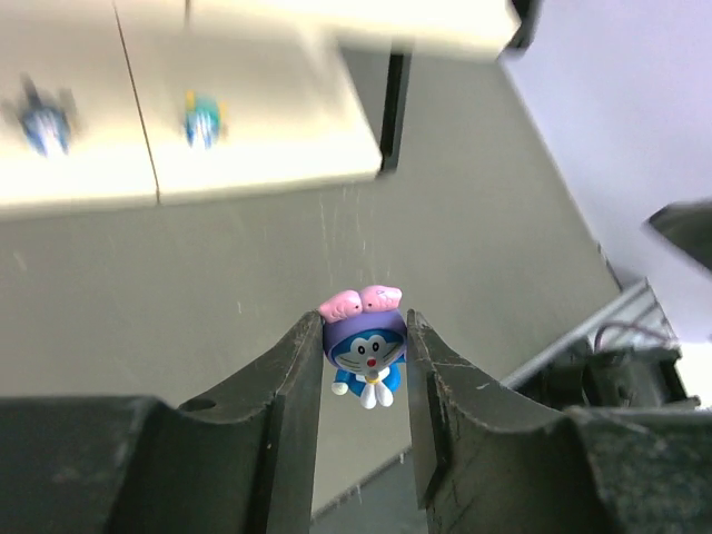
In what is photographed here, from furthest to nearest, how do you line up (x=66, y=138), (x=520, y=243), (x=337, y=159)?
(x=520, y=243) > (x=337, y=159) > (x=66, y=138)

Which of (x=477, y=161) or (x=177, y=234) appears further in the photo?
(x=477, y=161)

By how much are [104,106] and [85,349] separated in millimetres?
203

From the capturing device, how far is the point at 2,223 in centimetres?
32.7

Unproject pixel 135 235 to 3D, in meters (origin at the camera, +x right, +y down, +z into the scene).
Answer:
(-0.194, -0.028, 0.370)

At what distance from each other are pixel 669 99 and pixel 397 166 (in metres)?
0.404

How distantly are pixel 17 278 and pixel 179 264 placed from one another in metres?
0.115

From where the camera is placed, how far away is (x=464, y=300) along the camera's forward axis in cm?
51.9

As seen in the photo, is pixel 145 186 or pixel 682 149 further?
pixel 682 149

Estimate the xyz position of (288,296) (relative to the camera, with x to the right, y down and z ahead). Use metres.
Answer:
(-0.070, 0.028, 0.419)

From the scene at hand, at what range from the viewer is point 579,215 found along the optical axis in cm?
68.4

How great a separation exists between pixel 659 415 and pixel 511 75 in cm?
79.2

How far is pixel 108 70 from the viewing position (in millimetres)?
375

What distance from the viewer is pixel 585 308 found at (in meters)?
0.620

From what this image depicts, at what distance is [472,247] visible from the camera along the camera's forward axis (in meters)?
0.551

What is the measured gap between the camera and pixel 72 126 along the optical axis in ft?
1.142

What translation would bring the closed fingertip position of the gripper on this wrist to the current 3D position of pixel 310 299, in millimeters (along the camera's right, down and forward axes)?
(-51, 12, 279)

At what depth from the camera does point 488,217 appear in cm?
58.3

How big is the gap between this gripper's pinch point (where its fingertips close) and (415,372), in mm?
49

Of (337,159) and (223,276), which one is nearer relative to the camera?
(223,276)

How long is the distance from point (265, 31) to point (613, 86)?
515 mm

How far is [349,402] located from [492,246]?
52.6 centimetres

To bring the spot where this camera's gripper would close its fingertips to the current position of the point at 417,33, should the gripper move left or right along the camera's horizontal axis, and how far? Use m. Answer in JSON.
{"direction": "right", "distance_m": 0.036}

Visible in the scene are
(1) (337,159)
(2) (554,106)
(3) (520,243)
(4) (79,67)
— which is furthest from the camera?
(2) (554,106)

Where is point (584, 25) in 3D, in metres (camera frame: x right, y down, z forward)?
(0.339, -0.369, 0.653)

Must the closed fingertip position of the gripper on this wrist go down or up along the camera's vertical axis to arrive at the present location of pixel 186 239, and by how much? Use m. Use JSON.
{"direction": "up", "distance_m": 0.044}

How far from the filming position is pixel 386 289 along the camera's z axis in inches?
5.46
